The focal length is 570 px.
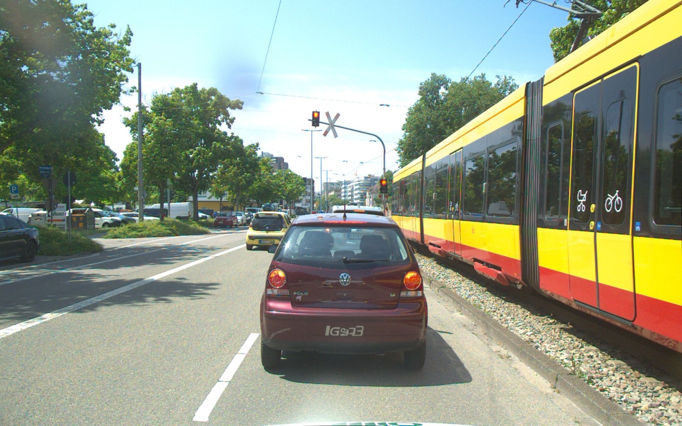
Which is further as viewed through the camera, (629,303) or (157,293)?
(157,293)

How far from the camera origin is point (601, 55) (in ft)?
20.5

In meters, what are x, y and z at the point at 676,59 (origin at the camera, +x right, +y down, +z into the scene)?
(2.74, -1.19, 4.78)

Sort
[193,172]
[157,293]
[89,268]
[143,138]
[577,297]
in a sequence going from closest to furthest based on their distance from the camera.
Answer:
1. [577,297]
2. [157,293]
3. [89,268]
4. [143,138]
5. [193,172]

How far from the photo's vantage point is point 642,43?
5.44 meters

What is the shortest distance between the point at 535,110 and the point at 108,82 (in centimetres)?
1784

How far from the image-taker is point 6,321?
25.0 feet

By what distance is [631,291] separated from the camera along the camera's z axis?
5.53 meters

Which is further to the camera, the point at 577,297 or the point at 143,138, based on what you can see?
the point at 143,138

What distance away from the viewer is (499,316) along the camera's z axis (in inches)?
328

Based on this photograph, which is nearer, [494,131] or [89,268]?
[494,131]

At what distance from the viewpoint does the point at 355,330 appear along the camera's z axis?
200 inches

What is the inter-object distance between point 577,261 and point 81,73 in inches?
778

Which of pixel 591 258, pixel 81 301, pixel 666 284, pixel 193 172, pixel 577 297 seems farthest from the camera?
pixel 193 172

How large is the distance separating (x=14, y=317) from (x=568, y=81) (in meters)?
8.08

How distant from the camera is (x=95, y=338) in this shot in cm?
675

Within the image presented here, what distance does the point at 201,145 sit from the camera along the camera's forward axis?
5104cm

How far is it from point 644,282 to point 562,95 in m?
2.90

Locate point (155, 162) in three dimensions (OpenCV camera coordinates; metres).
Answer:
(-13.06, -3.04, 39.20)

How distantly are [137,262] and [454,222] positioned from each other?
9.57 meters

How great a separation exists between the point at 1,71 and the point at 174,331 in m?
14.1

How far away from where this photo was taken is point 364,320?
16.7 feet

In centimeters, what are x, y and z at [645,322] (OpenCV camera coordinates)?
(274, 99, 527)
